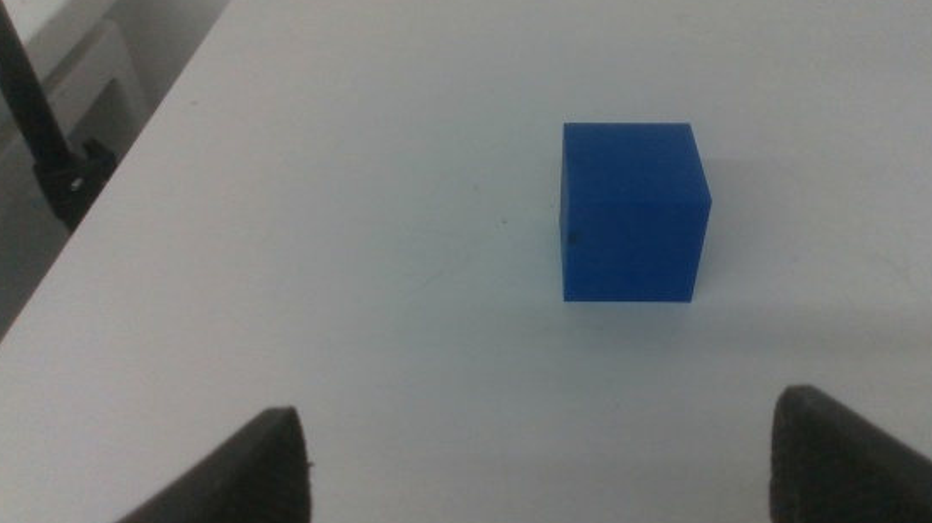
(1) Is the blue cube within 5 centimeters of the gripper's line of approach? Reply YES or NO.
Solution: YES
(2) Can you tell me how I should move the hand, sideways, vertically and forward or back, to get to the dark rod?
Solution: 27.6 centimeters left, 2.5 centimeters up, 32.2 centimeters forward
